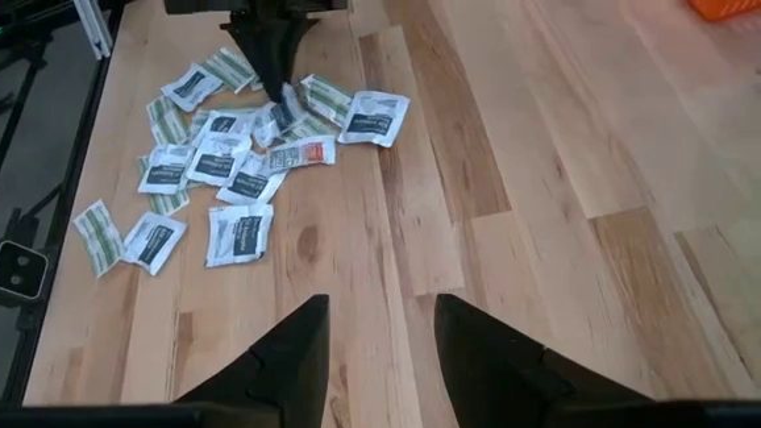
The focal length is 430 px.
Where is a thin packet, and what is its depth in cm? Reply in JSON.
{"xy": [157, 232], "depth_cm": 37.8}
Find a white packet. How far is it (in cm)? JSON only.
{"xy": [241, 223], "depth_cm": 35.8}
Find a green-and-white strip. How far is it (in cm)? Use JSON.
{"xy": [95, 225], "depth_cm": 40.4}
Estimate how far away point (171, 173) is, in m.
0.406
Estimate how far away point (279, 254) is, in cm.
33.7
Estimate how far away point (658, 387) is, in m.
0.232
